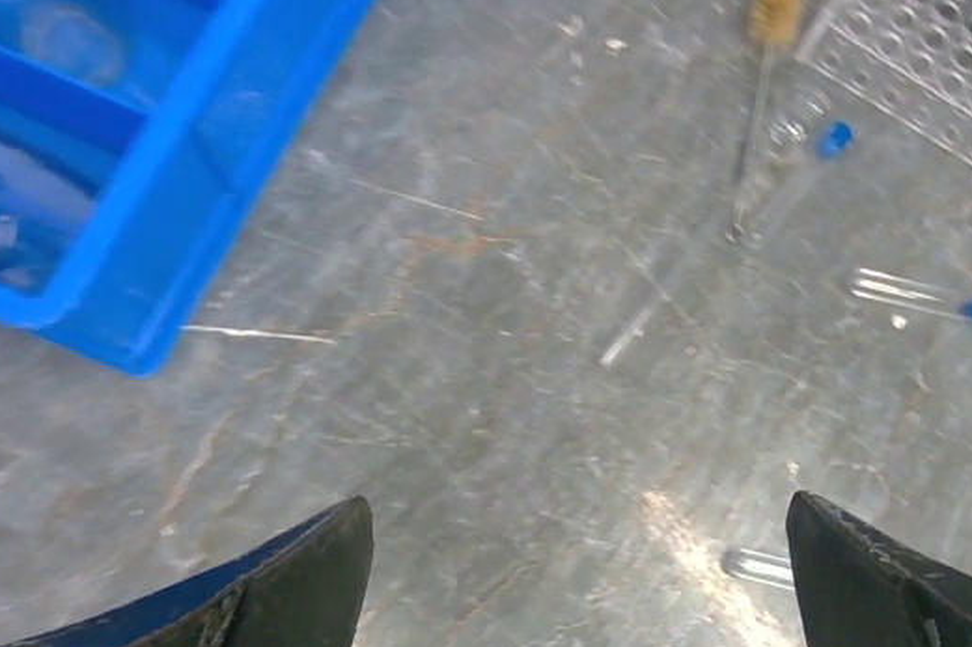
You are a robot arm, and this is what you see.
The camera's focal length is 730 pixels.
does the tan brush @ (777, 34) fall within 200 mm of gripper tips No
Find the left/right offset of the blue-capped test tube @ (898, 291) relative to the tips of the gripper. Probably 0.16 m to the right.
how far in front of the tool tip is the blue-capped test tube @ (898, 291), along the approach Close to 0.21 m.
